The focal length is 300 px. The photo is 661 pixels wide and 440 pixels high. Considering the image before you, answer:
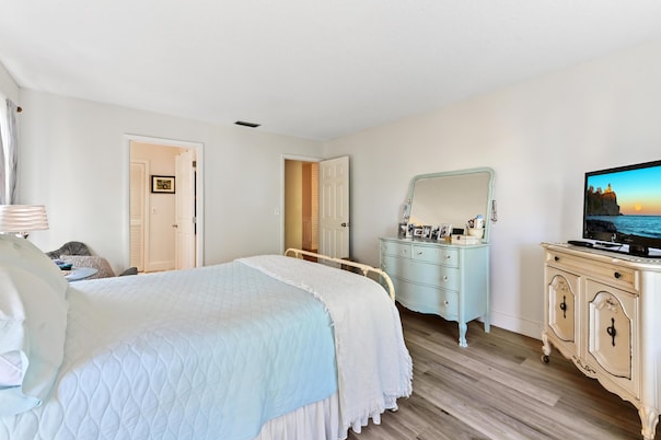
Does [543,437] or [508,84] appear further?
[508,84]

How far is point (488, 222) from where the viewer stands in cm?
301

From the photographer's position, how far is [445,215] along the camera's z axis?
3347 millimetres

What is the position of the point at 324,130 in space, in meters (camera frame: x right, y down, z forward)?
(-0.09, -1.31, 4.40)

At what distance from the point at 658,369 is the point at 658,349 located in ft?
0.31

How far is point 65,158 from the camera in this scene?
3.11 meters

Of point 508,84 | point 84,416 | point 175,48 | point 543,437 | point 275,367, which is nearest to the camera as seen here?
point 84,416

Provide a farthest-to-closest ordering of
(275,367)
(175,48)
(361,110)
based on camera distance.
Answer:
(361,110), (175,48), (275,367)

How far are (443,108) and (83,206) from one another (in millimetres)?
4086

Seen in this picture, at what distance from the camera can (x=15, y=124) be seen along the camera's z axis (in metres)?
2.76

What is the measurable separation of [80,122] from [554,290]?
4680 millimetres

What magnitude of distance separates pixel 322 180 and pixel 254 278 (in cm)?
318

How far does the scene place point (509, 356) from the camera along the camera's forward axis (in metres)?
2.44

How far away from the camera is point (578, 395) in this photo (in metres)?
1.91

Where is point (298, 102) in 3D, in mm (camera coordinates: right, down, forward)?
(-351, -1276, 3246)

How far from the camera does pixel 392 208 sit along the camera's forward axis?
4.01 metres

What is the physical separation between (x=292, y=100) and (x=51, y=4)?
190 cm

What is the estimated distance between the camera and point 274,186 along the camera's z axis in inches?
179

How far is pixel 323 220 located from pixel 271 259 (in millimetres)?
2554

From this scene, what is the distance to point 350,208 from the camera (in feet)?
15.2

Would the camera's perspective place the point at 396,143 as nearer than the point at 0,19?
No

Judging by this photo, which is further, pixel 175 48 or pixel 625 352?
pixel 175 48

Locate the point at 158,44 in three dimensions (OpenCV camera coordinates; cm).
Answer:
(-122, -124, 211)
